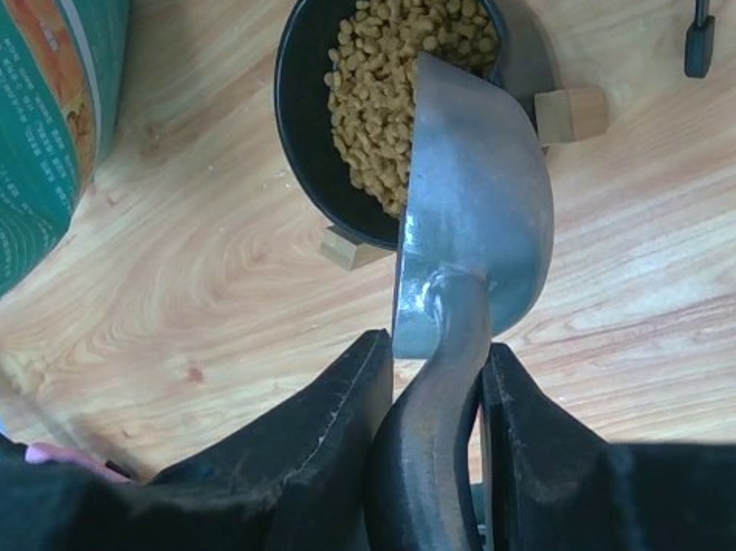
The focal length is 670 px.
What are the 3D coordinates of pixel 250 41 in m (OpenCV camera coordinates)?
(-0.066, -0.134, 0.390)

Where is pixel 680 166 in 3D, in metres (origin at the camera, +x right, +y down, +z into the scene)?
(0.131, -0.046, 0.264)

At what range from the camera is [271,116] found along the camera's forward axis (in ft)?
1.300

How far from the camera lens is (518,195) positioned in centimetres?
16.2

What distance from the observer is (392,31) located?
11.32 inches

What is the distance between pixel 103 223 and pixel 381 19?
32.0cm

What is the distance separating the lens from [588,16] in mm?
271

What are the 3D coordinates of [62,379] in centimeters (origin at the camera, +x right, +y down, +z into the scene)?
(-26.9, 9.4, 63.6)

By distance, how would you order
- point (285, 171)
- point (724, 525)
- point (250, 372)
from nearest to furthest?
point (724, 525) → point (285, 171) → point (250, 372)

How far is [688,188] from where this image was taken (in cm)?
26.4

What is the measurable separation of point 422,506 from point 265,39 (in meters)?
0.339

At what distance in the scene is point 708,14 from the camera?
0.794 feet

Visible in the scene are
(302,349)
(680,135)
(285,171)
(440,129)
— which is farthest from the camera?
(302,349)

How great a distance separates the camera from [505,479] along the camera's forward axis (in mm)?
81

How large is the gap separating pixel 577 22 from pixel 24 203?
251 millimetres

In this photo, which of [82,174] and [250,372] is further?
[250,372]

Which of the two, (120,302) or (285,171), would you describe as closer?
(285,171)

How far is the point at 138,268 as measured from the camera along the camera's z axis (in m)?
0.517

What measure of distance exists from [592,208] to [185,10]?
0.275m

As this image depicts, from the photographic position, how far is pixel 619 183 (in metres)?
0.282

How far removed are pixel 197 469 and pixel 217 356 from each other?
1.389 feet

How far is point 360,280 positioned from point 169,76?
18.3cm

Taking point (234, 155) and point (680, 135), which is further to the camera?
point (234, 155)
